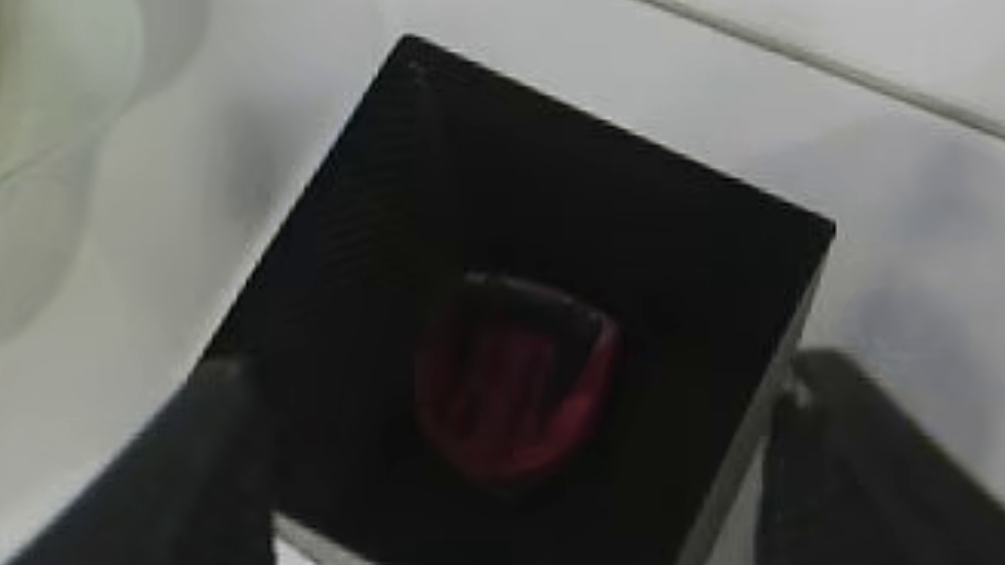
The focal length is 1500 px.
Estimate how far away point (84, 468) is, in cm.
31.5
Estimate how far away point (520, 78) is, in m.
0.34
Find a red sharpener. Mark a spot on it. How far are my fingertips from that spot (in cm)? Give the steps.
Where the fingertips would meet: at (504, 399), depth ≈ 12.1 cm
Red sharpener: at (514, 376), depth ≈ 29.8 cm
Ahead = object depth - fingertip depth = 29.8 - 12.1 = 17.7 cm
Right of the fingertips ≈ 0.0 cm
Down from the fingertips ≈ 3.3 cm
Straight-line distance = sqrt(ahead^2 + right^2 + down^2) = sqrt(17.7^2 + 0.0^2 + 3.3^2) = 18.0 cm
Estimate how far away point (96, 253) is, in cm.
33.5
